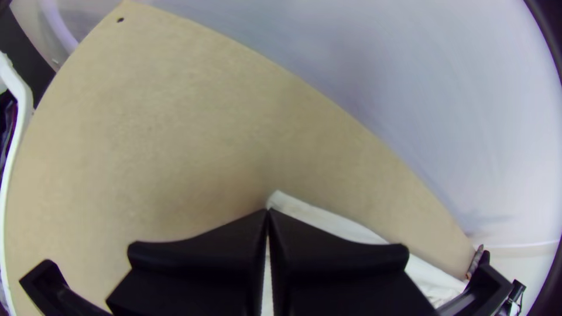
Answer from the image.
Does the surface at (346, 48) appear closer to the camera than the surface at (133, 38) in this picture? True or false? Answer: false
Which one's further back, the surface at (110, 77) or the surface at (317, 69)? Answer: The surface at (317, 69) is farther.
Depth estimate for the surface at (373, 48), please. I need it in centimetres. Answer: I'd estimate 17.1 cm.
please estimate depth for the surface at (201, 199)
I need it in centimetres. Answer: Somewhere near 12.1 cm.
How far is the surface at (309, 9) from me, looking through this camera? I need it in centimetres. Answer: It's 16.0 cm away.
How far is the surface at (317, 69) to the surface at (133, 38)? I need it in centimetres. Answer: About 21.3 cm.
